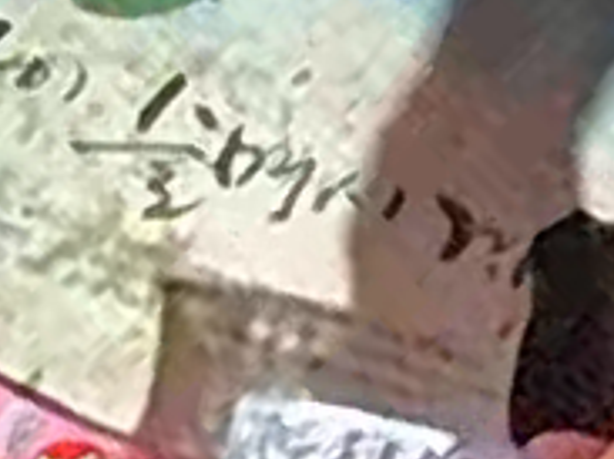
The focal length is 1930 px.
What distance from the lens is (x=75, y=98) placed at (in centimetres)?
60.2

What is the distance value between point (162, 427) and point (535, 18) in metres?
0.17

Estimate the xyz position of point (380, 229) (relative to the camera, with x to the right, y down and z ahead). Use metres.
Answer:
(0.022, 0.000, 0.598)

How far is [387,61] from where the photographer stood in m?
0.61

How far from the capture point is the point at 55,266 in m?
0.59

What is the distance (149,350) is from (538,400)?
118mm

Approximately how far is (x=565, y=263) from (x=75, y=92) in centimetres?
16.0

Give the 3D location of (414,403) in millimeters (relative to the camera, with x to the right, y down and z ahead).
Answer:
(32, 52, 583)

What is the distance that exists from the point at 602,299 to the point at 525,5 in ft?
0.32

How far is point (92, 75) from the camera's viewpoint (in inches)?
23.80

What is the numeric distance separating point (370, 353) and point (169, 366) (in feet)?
0.20

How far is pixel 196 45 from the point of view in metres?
0.61

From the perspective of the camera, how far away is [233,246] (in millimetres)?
596

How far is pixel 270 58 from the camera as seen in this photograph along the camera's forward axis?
1.999 feet

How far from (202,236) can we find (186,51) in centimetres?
6.0

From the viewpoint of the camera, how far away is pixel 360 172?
1.975 ft

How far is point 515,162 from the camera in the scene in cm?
60.6

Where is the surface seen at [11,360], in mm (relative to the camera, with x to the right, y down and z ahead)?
(-90, 40, 580)
